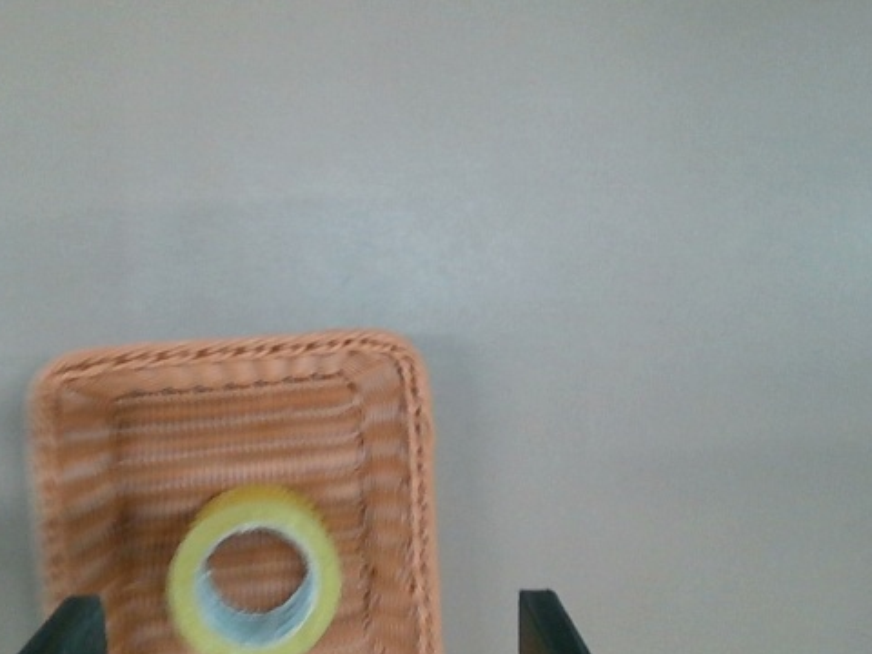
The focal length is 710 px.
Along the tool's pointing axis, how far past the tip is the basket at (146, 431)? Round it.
32 cm
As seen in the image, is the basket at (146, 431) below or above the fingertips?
above
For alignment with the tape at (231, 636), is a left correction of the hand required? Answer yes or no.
yes
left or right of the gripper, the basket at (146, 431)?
left
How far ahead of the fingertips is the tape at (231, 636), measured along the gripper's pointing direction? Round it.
29 cm
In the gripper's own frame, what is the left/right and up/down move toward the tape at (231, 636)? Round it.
7 cm left, 17 cm down
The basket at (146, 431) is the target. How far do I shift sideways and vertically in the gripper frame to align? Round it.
13 cm left, 3 cm down
